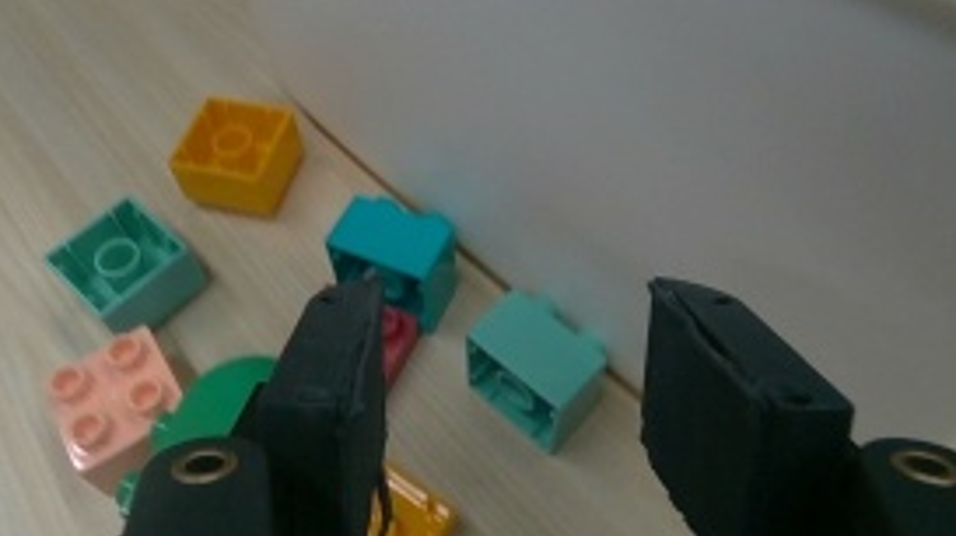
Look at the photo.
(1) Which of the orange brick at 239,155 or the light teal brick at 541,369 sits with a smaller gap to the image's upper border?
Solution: The orange brick
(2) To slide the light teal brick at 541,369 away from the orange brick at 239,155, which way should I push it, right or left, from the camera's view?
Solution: Right
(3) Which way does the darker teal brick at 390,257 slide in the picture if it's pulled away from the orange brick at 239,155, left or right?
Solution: Right
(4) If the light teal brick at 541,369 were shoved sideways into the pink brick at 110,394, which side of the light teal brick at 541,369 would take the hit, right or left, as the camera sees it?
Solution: Left
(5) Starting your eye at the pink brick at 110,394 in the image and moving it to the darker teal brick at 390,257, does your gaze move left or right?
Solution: Right
